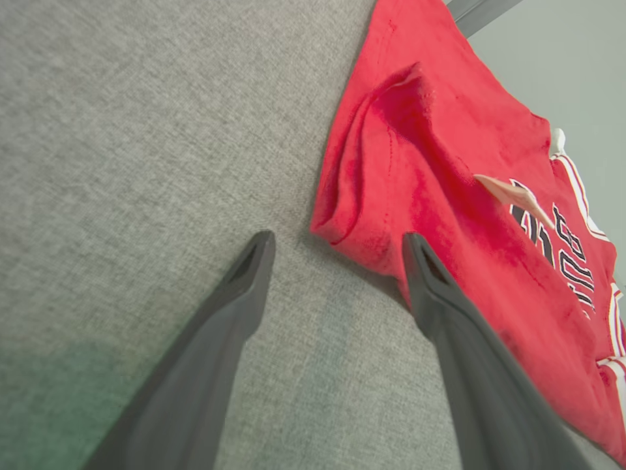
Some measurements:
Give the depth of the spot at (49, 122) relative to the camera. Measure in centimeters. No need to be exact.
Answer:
8
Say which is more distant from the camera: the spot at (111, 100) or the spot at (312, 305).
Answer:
spot at (312, 305)
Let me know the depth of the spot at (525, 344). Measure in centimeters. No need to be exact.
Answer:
17
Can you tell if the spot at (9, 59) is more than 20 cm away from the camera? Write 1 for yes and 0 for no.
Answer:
0
